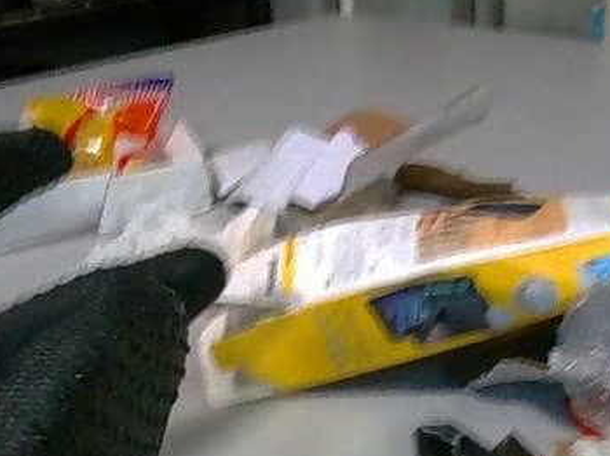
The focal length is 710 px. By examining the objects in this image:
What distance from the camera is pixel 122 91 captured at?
21.33 inches

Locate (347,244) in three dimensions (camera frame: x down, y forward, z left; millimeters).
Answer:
(7, 281, -17)

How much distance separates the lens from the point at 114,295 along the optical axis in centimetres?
9.4

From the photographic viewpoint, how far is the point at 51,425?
68mm

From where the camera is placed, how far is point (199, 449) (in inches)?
10.49

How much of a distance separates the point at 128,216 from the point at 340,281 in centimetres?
21.6

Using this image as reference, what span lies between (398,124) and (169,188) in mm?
151

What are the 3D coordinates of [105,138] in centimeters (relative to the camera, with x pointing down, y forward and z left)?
(-6.2, 50.8, 13.7)

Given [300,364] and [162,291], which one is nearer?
[162,291]

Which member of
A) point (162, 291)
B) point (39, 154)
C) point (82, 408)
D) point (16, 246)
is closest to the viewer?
point (82, 408)

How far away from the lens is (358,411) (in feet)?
0.900

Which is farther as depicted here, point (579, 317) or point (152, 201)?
point (152, 201)

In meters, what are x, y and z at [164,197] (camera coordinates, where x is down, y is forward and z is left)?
(-0.019, 0.461, 0.088)

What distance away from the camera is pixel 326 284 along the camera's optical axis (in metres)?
0.275

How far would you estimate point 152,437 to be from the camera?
8.9 cm

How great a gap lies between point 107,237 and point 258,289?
0.589ft

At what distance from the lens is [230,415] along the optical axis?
281 millimetres

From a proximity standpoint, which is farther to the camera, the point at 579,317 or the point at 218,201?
the point at 218,201

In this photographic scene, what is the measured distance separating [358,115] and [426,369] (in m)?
0.206

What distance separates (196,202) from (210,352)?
0.621ft

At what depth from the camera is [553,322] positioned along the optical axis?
0.260 meters

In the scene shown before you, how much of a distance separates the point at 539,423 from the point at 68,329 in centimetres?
21.0

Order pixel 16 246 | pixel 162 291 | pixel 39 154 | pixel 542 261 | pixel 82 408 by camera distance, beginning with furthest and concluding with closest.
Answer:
pixel 16 246
pixel 542 261
pixel 39 154
pixel 162 291
pixel 82 408
